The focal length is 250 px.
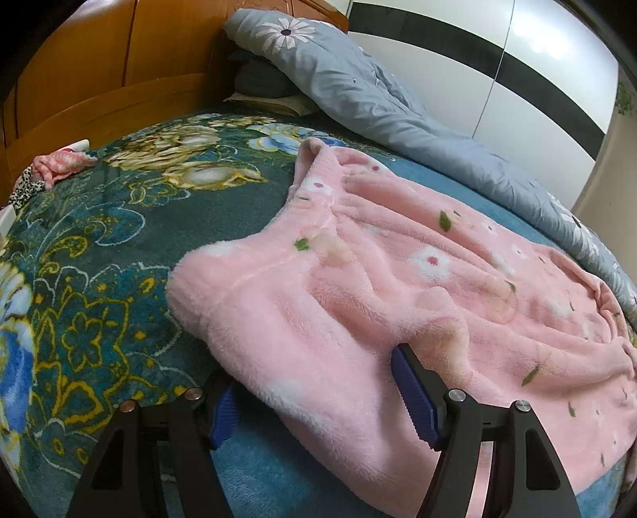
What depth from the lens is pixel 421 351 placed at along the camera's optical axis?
0.10 metres

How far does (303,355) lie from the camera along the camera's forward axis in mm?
91

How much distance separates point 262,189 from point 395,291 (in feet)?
0.58

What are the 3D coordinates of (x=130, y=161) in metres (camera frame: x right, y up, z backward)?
(-0.283, 0.174, -0.243)

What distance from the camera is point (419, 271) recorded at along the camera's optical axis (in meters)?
0.16

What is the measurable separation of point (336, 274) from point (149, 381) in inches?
4.46

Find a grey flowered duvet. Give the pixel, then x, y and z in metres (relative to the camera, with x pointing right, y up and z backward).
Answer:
(358, 87), at (0.078, 0.418, -0.405)

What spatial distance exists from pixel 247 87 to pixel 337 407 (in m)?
0.71

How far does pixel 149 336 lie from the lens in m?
0.11

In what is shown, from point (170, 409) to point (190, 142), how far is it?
1.311ft

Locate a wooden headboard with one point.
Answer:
(99, 71)

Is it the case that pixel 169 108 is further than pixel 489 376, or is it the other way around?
pixel 169 108

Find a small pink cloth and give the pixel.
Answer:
(59,165)

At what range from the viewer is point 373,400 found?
0.09 m

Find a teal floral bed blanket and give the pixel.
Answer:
(99, 247)

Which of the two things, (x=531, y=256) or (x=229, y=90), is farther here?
(x=229, y=90)

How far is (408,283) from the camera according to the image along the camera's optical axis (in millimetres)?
152

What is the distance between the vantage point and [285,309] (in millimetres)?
101

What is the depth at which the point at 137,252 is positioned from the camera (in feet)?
0.48

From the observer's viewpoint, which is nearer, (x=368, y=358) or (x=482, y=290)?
(x=368, y=358)

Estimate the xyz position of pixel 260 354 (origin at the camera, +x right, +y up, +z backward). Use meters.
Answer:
(-0.022, -0.027, -0.083)
